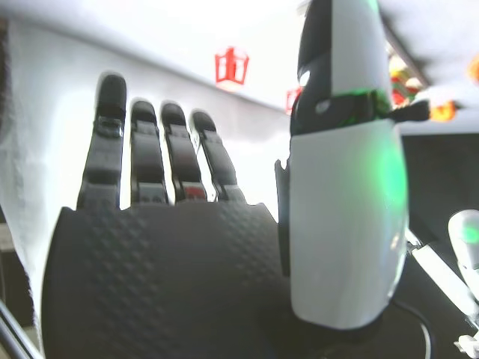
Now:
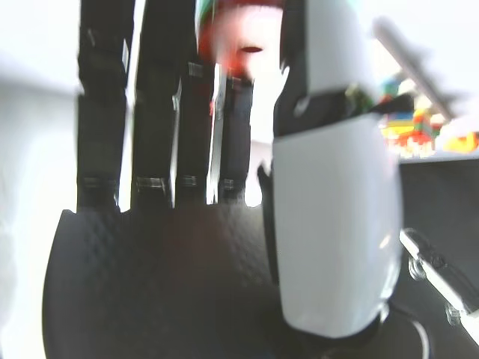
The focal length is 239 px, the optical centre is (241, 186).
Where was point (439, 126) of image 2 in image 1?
[415, 89]
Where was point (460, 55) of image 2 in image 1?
[424, 20]
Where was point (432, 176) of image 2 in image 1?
[419, 151]
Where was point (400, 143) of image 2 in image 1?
hidden
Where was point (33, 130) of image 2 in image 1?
[64, 68]
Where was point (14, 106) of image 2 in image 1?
[50, 44]
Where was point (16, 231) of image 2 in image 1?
[46, 157]
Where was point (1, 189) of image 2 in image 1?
[36, 118]
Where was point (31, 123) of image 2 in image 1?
[63, 61]
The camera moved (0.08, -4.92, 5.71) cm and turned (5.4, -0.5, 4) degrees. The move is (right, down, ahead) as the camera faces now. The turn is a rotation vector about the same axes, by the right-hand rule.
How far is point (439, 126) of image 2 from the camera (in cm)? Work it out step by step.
In image 1: (415, 89)
Lens distortion: too large to triangulate
Estimated depth ≈ 28.1 cm
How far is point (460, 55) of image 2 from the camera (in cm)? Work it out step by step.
In image 1: (424, 20)
Lens distortion: too large to triangulate
Estimated depth ≈ 16.4 cm
